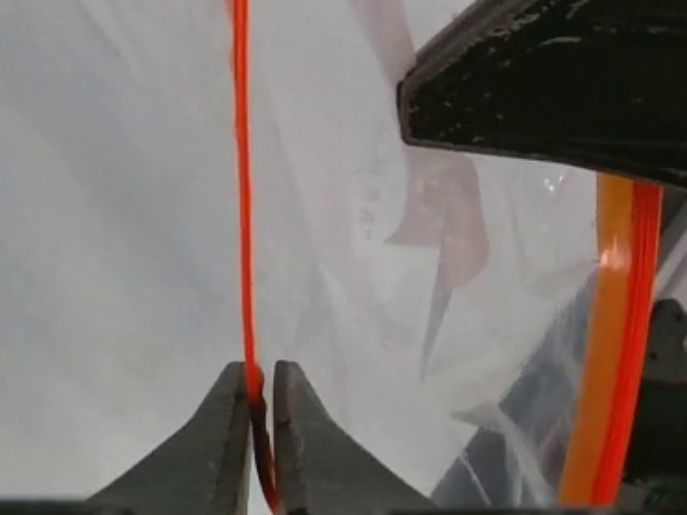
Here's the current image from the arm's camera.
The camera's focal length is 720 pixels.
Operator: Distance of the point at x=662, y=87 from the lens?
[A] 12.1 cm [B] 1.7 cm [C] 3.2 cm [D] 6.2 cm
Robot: [A]
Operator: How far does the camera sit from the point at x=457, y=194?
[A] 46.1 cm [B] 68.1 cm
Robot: [A]
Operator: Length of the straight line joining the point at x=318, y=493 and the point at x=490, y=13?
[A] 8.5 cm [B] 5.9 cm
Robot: [A]
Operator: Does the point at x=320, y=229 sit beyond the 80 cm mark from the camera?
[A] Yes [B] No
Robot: [B]
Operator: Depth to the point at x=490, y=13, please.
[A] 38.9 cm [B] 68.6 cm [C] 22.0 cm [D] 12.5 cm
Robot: [D]
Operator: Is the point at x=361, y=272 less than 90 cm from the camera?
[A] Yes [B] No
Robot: [A]
